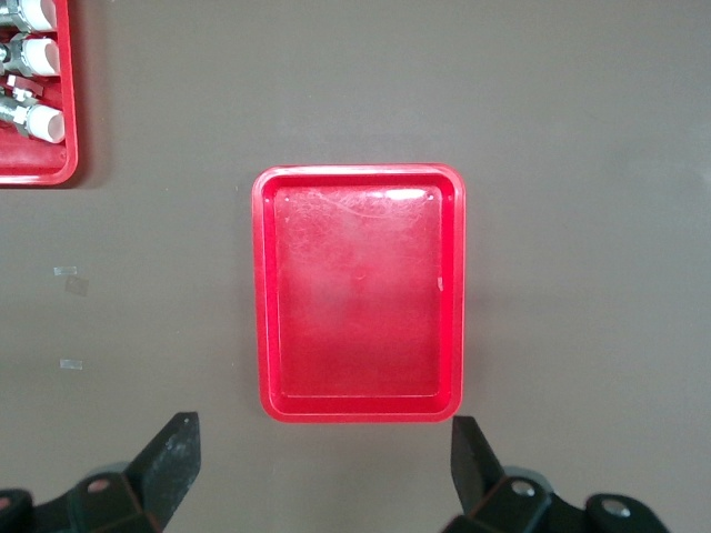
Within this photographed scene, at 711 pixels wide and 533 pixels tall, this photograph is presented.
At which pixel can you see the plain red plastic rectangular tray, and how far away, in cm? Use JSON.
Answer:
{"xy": [267, 301], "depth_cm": 55.5}

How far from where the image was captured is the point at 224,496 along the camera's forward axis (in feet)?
2.02

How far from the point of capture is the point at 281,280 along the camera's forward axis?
0.58 meters

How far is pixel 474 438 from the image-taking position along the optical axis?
12.9cm

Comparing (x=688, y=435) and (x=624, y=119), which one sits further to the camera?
(x=688, y=435)

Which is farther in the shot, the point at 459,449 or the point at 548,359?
the point at 548,359

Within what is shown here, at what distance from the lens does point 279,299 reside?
0.58 metres

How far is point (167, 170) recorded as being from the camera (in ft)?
1.85

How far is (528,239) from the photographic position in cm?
56.4

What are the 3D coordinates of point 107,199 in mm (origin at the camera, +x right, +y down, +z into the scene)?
(-336, -92, 570)

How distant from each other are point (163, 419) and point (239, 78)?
47.6cm

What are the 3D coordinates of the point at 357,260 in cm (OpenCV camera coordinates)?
(-0.2, -1.0, 57.1)

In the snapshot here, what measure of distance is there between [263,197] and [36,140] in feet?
1.03

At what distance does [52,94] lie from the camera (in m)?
0.54

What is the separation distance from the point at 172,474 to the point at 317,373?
18.45 inches

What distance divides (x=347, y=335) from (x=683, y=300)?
45.3cm

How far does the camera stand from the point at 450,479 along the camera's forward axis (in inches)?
23.78

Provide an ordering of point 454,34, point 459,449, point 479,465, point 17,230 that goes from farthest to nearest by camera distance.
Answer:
point 17,230 > point 454,34 > point 459,449 > point 479,465
